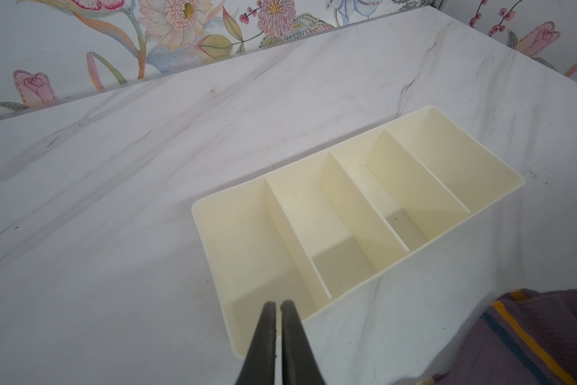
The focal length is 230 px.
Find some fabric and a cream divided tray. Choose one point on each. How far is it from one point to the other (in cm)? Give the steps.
Fabric: pixel (535, 346), depth: about 19.6 cm
Cream divided tray: pixel (326, 251), depth: about 24.3 cm
Offset across the image: about 18.1 cm
Depth offset = 24.3 - 19.6 = 4.7 cm
Distance = sqrt(offset across the image^2 + depth offset^2) = sqrt(18.1^2 + 4.7^2) = 18.7 cm
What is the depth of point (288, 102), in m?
0.376
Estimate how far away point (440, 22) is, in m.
0.524
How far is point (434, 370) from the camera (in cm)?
19.4
